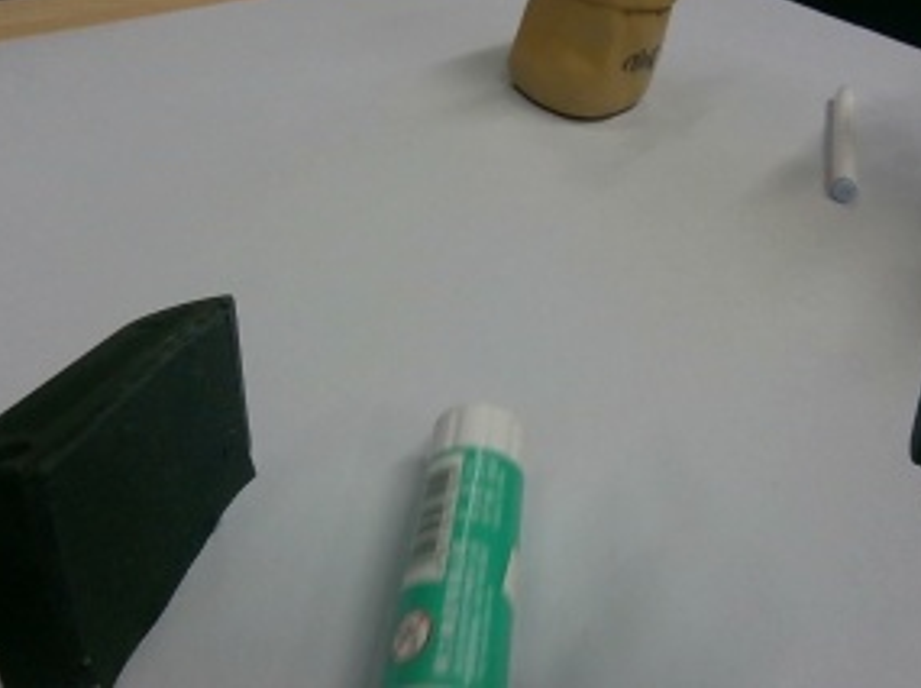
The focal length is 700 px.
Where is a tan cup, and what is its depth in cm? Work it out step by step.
Location: (596, 14)
Opposite edges: (528, 1), (660, 45)
Apparent span = sqrt((660 - 528)^2 + (45 - 1)^2) = 139 px
Actual span: about 7.1 cm
Depth = focal length * actual span / apparent span = 700 * 7.1 / 139 = 35.8 cm
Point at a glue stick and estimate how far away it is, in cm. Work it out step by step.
Location: (454, 615)
Opposite edges: (412, 543), (515, 551)
Apparent span = sqrt((515 - 412)^2 + (551 - 543)^2) = 103 px
Actual span: about 2.2 cm
Depth = focal length * actual span / apparent span = 700 * 2.2 / 103 = 15.0 cm
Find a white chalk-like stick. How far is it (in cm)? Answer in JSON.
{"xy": [838, 176], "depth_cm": 35.6}
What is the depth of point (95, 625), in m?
0.064
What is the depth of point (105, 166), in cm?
26.7
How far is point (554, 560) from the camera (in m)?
0.178
